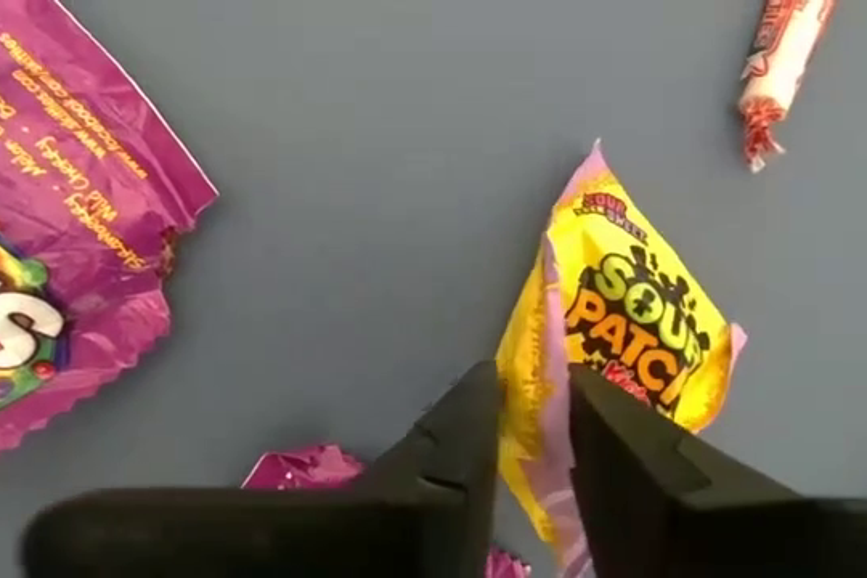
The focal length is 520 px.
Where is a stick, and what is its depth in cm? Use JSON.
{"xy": [782, 73], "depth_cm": 13.7}
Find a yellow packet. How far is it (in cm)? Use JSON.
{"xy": [620, 347], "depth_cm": 11.2}
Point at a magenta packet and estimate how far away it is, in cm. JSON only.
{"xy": [42, 256], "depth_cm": 9.1}
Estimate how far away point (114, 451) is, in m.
0.10
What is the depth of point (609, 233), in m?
0.12
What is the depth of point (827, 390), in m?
0.16
